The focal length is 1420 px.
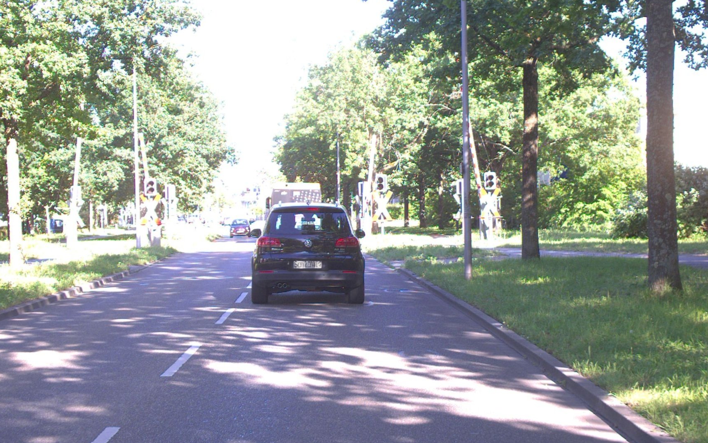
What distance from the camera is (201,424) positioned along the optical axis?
402 inches

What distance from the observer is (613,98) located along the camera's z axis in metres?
68.4

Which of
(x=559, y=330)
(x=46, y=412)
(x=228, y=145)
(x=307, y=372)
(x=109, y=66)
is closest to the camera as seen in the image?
(x=46, y=412)

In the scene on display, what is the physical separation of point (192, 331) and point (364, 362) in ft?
14.1

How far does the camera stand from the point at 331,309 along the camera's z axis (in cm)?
2172

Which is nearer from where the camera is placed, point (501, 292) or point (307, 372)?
point (307, 372)

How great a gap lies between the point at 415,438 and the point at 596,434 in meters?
1.29

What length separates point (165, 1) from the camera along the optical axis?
35.1 metres

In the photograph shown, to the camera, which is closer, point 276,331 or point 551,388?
point 551,388

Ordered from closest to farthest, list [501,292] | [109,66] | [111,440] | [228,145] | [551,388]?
[111,440]
[551,388]
[501,292]
[109,66]
[228,145]

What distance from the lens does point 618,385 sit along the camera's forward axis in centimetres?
1118

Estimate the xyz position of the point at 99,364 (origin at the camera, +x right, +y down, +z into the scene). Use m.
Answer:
(-2.56, 1.44, 14.28)

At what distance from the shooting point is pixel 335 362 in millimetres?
14196

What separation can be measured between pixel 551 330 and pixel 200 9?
852 inches

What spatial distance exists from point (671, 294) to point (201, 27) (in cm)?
2076

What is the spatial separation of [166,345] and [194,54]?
77.1ft

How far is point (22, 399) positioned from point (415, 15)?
66.7ft

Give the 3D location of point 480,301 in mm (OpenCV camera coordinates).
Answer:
(1959, 1230, 21890)

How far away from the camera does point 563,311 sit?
18365mm

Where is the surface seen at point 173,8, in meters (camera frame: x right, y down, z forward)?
(-4.57, -5.33, 35.81)

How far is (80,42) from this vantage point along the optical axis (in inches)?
1403

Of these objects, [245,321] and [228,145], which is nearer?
[245,321]

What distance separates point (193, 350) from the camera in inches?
610
